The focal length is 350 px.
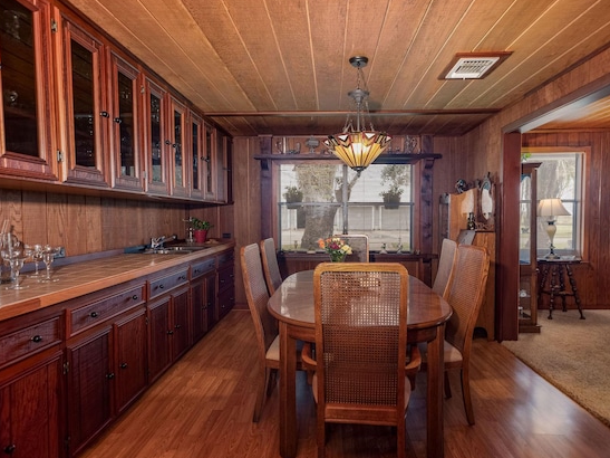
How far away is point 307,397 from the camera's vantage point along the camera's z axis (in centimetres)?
251

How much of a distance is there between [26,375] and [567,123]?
5.42 meters

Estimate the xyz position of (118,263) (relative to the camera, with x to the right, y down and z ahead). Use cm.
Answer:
(-136, 25, 261)

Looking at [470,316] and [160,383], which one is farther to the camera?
[160,383]

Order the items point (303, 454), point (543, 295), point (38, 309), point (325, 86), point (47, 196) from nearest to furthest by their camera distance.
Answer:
point (38, 309)
point (303, 454)
point (47, 196)
point (325, 86)
point (543, 295)

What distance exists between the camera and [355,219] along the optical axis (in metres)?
4.95

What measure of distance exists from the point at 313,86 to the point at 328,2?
3.78 feet

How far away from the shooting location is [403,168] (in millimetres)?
4931

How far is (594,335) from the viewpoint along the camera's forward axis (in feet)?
11.7

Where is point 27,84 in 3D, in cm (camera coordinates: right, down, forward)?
(-134, -70, 174)

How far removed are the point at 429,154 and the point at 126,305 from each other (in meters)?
3.93

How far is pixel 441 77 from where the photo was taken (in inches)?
108

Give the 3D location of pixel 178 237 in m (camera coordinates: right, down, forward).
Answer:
(-1.58, 0.11, 4.44)

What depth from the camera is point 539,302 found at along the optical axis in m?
4.58

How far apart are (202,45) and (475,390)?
3110 millimetres

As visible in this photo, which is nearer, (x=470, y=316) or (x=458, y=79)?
(x=470, y=316)

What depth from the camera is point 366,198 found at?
4945mm

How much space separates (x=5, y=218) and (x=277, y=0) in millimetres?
1990

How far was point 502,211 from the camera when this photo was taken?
354cm

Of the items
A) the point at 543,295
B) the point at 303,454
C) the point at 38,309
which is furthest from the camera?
the point at 543,295

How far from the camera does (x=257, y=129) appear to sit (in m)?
4.46

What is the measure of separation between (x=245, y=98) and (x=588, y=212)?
4609 millimetres

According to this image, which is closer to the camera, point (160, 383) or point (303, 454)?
point (303, 454)
